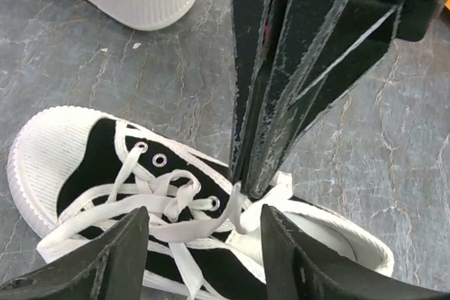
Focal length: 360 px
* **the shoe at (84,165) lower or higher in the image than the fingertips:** higher
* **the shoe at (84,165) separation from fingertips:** 10.8 centimeters
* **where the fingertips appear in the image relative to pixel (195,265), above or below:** above
